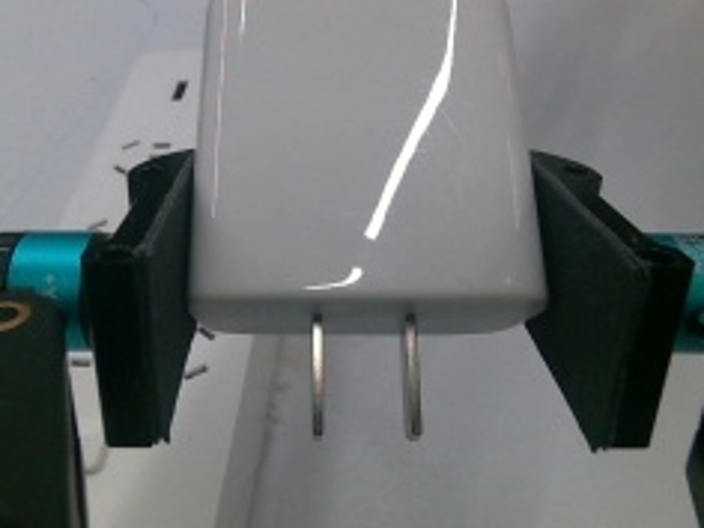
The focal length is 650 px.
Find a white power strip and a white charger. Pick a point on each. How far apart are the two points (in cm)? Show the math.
White power strip: pixel (168, 490), depth ≈ 17.7 cm
White charger: pixel (365, 234), depth ≈ 9.0 cm
Difference in the image plane ≈ 8.8 cm
Depth difference = 17.7 − 9.0 = 8.7 cm
Distance = √(difference in the image plane² + depth difference²) = √(8.8² + 8.7²) = 12.4 cm
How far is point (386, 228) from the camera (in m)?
0.090
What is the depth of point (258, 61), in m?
0.102
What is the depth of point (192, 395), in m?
0.195
